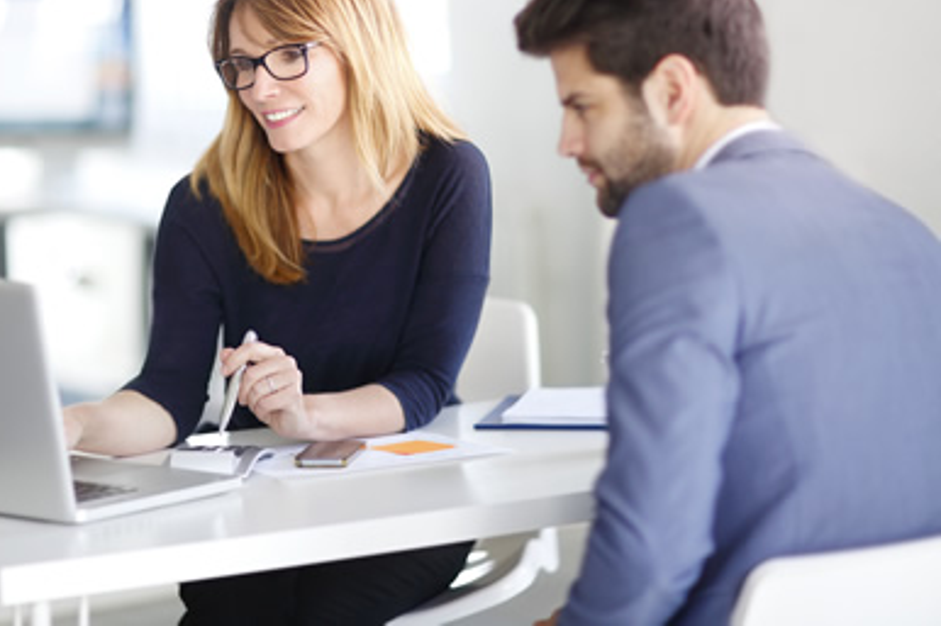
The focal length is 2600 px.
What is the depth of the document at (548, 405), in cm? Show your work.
Edges: (475, 424), (607, 423)
Physical size across the line of sight ≈ 17.6 cm
Apparent size = √((607 − 475)² + (424 − 423)²) = 132 px
Distance from the camera = focal length × physical size / apparent size = 2600 × 17.6 / 132 = 346.7 cm
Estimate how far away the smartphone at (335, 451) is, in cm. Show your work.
Edges: (295, 456), (362, 450)
Physical size across the line of sight ≈ 8.3 cm
Apparent size = √((362 − 295)² + (456 − 450)²) = 67 px
Distance from the camera = focal length × physical size / apparent size = 2600 × 8.3 / 67 = 322.1 cm
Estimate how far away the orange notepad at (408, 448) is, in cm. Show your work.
Edges: (378, 450), (453, 444)
Physical size across the line of sight ≈ 9.5 cm
Apparent size = √((453 − 378)² + (450 − 444)²) = 75 px
Distance from the camera = focal length × physical size / apparent size = 2600 × 9.5 / 75 = 329.3 cm
